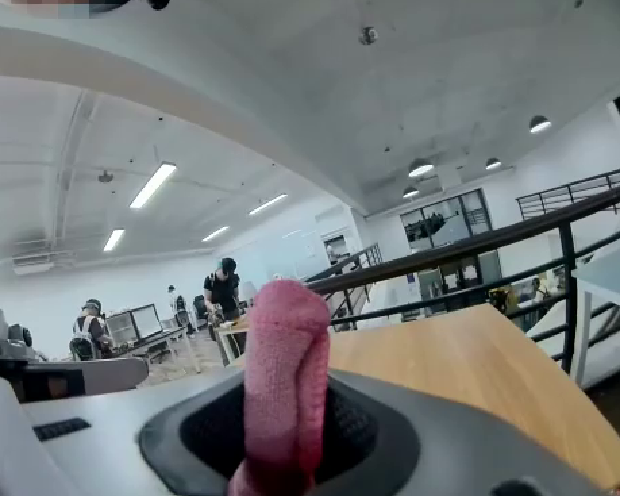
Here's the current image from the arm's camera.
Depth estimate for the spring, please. not in the image
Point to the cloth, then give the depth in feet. column 281, row 387, 0.2 ft
